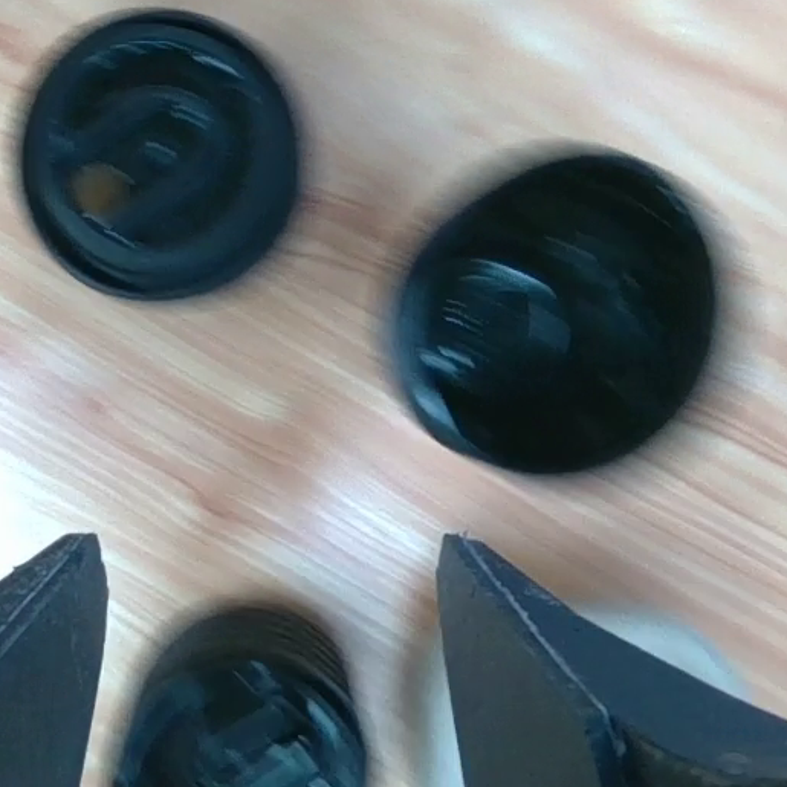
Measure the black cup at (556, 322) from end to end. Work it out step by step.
Real size: about 9.0 cm
Edges: (418, 420), (699, 223)
Size in the image = sqrt((699 - 418)^2 + (420 - 223)^2) = 343 px
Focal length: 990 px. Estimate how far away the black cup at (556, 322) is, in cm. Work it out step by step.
Depth = focal length * real size / size in the image = 990 * 9.0 / 343 = 26.0 cm
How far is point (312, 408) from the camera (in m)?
0.40
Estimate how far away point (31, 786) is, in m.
0.10
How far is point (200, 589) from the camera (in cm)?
40.1
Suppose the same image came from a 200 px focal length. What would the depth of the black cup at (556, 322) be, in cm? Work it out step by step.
Depth = focal length * real size / size in the image = 200 * 9.0 / 343 = 5.2 cm
